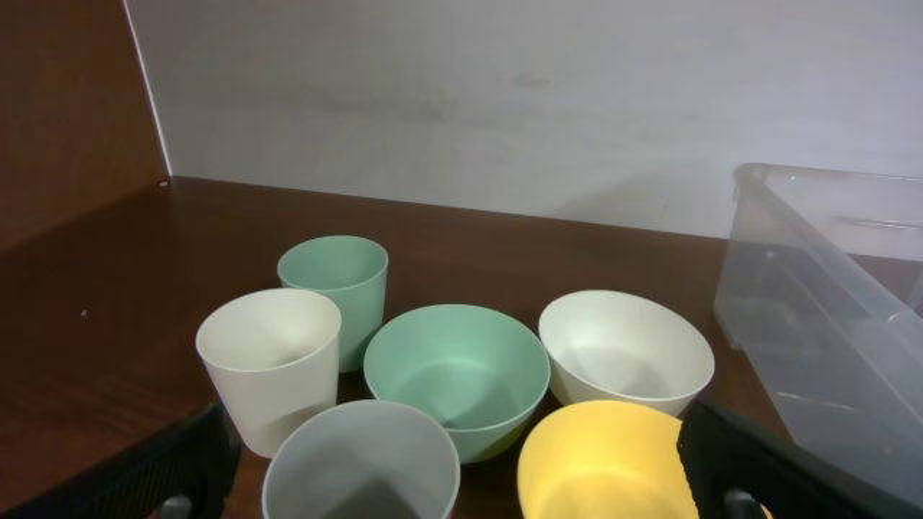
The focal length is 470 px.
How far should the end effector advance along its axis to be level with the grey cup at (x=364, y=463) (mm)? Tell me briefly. About 90 millimeters, forward only.
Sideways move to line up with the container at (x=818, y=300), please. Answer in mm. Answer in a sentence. I'd say 218 millimeters to the right.
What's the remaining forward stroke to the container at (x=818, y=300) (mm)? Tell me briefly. 174 millimeters from the fingertips.
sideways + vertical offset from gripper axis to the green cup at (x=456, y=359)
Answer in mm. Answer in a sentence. Go 5 millimeters to the left and 158 millimeters down.
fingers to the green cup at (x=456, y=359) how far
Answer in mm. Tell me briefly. Around 274 millimeters, I'd say.
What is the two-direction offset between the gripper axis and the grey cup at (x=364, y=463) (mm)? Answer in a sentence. Aligning the claw with the grey cup at (x=364, y=463) in the gripper's frame takes 48 millimeters to the left and 116 millimeters down.
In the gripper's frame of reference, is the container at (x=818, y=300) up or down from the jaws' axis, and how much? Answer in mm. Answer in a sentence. In the gripper's own frame, the vertical correction needed to align with the container at (x=818, y=300) is 75 millimeters down.
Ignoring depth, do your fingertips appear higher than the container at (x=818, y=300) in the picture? No.
